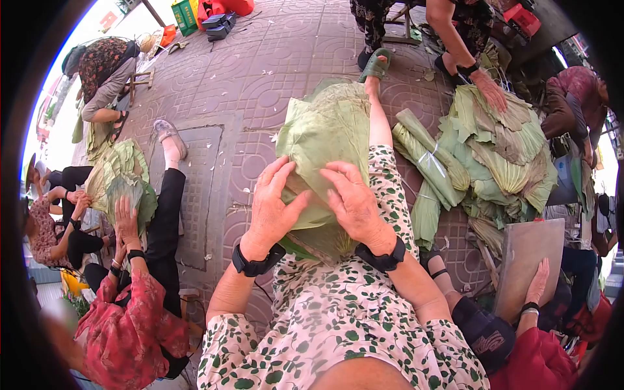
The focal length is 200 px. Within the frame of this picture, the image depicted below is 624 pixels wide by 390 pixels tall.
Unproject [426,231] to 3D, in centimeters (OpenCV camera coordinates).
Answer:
(34.2, 9.2, 62.4)

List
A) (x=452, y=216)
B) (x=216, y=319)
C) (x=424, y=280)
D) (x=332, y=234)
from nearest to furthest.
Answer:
(x=216, y=319), (x=424, y=280), (x=332, y=234), (x=452, y=216)

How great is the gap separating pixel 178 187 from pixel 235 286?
2.016ft

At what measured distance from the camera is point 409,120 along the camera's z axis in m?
0.648

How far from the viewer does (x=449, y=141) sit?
2.223 ft

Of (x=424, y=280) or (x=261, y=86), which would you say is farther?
(x=261, y=86)

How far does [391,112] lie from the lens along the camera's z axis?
29.37 inches

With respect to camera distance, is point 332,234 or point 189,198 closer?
point 332,234

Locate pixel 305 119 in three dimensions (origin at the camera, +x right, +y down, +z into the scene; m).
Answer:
(-0.037, -0.149, 0.332)

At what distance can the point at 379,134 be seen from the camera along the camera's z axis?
0.608m

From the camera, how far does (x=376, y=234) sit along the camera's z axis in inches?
11.96

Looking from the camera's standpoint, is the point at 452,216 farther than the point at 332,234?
Yes

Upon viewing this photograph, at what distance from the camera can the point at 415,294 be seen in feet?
1.006

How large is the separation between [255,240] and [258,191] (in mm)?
77

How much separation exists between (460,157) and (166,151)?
3.966 feet

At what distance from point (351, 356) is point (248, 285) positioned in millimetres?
211

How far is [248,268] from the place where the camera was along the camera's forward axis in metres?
0.295

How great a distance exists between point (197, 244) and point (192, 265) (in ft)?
0.343

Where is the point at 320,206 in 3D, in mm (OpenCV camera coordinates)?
(-11, 3, 362)

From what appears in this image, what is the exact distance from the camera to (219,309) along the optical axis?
28.5cm

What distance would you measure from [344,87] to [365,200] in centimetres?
20.9

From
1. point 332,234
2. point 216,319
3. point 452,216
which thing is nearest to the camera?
point 216,319

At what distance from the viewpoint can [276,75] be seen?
0.785 m
